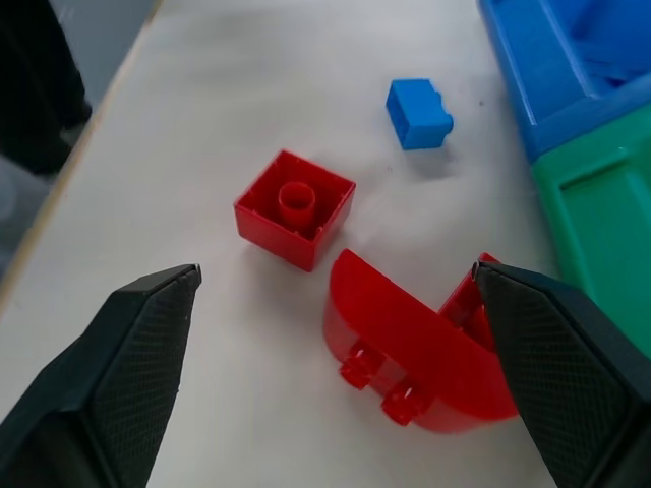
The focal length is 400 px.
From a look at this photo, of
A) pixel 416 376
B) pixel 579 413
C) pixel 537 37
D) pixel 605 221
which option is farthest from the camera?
pixel 537 37

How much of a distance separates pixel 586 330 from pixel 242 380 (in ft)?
0.33

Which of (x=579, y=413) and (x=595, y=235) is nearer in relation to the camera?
(x=579, y=413)

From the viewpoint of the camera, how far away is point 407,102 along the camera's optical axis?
19.1 cm

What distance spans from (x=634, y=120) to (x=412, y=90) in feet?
0.30

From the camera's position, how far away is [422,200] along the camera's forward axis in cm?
17.9

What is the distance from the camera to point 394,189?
181mm

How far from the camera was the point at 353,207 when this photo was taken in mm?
174

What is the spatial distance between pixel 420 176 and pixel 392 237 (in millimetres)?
38

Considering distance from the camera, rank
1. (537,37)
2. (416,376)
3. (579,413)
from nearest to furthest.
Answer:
(579,413), (416,376), (537,37)

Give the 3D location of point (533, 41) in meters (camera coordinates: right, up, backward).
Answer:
(0.100, 0.095, -0.187)

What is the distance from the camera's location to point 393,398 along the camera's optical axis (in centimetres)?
11.8

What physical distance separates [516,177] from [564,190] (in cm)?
3.4

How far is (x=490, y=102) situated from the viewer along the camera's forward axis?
21.5cm

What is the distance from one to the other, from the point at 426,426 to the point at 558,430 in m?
0.06

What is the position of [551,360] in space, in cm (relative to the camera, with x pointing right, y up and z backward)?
(4.2, -2.1, -7.1)

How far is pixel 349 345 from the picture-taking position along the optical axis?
0.12 m

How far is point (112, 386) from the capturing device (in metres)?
0.06

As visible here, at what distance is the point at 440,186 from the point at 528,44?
0.267 feet

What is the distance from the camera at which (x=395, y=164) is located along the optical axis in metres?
0.19

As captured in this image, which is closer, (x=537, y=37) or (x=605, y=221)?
(x=605, y=221)

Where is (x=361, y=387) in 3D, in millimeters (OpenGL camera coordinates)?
(14, -47, -130)

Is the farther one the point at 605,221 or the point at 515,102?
the point at 515,102
